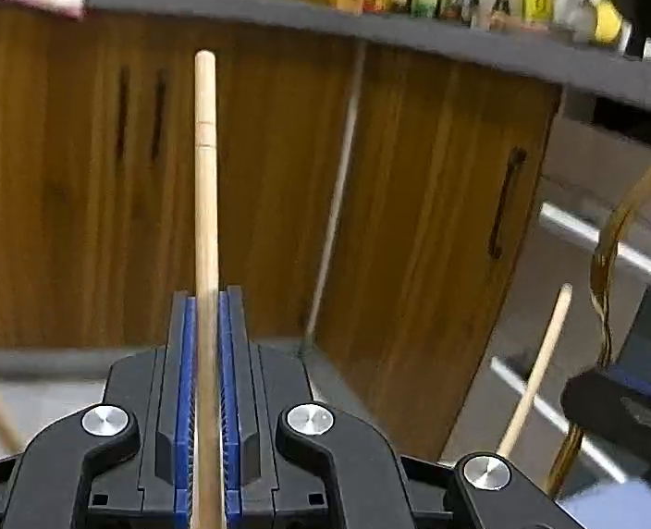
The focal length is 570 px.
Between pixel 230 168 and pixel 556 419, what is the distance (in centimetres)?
69.7

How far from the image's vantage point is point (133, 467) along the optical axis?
76 millimetres

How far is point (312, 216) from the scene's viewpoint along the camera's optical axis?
3.750 ft

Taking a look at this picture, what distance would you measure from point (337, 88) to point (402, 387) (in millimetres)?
556

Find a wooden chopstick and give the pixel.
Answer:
(206,189)

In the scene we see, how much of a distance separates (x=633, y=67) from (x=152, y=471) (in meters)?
0.601

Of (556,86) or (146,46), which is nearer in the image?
(556,86)

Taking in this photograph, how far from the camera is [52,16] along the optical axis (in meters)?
0.749

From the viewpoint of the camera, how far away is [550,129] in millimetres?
659

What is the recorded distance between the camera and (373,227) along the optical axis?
1.036 meters

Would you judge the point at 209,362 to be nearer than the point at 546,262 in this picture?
Yes

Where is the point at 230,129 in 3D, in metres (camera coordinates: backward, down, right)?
(-0.981, -0.238, -0.166)

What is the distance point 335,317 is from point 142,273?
396 mm

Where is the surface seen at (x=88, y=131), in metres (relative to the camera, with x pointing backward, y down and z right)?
(-0.862, -0.215, -0.389)

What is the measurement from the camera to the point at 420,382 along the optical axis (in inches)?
36.25

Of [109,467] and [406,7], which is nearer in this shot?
[109,467]

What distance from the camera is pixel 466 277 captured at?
81.8 cm

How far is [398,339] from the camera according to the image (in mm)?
977
